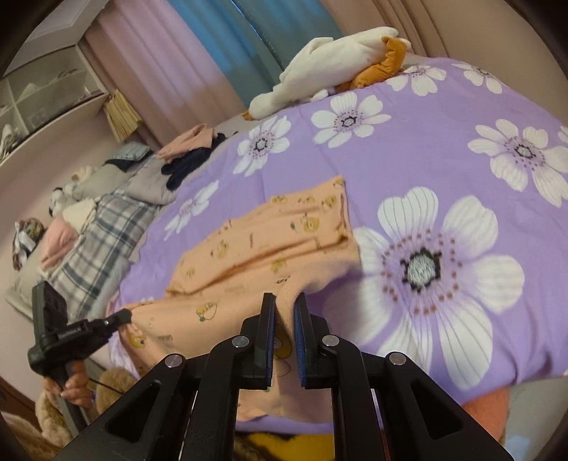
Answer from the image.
(1) For this image, is the camera closer to the surface at 358,194 or not, when compared with the surface at 253,85? Yes or no?
Solution: yes
(2) What distance separates the surface at 174,193 from the surface at 445,112?
Solution: ~105.9 centimeters
(3) What depth does the camera see the surface at 364,150 at?
Solution: Depth: 40.4 centimeters.
(4) I need the actual distance from the surface at 253,85 to the surface at 364,150, not the on-screen one.
Solution: Roughly 120.7 centimeters.
(5) How far is the surface at 314,59 from me, looking through this camera?
Solution: 52.3 centimeters, roughly.
(6) How far away from the viewer does the surface at 322,122 sit?
Solution: Estimated at 57.7 centimeters.
(7) From the camera, how far is the surface at 174,193?
Solution: Somewhere near 91.4 centimeters.
